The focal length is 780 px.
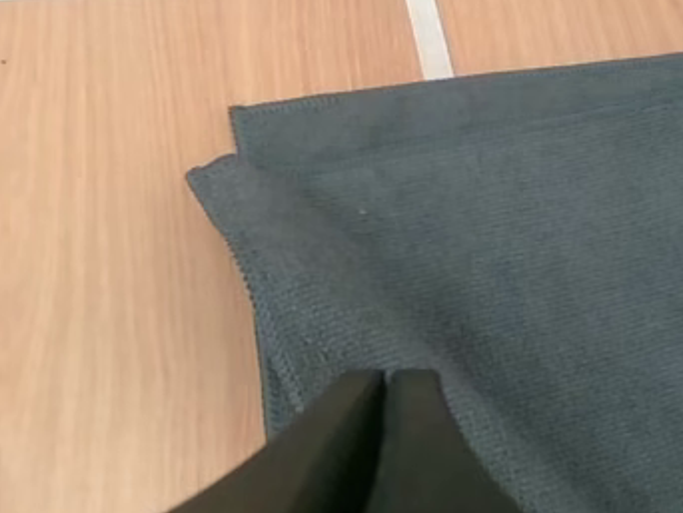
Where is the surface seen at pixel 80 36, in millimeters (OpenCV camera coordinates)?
(-95, -82, 302)

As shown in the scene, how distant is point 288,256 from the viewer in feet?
0.873

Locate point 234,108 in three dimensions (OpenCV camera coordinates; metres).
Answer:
(-0.038, -0.054, 0.291)

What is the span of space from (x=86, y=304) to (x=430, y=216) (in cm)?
11.9

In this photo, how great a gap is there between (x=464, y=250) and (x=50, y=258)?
140 millimetres

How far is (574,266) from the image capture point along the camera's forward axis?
0.897 ft

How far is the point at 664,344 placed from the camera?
265 millimetres

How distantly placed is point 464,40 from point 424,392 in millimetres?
221

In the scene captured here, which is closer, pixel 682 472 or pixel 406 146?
pixel 682 472

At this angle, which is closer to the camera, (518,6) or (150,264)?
(150,264)

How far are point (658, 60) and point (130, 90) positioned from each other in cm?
20.5

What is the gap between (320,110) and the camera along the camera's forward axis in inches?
11.46

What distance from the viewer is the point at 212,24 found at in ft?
0.995

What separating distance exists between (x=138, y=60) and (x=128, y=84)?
0.034 ft

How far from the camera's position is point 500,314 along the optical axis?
0.269m

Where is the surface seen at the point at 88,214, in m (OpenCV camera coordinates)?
(-0.085, -0.015, 0.283)

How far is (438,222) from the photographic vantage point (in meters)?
0.278

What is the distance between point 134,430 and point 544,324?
5.46 inches

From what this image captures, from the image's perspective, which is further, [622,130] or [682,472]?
[622,130]

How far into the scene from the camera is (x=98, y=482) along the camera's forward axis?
10.25 inches

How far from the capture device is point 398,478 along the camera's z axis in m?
0.084
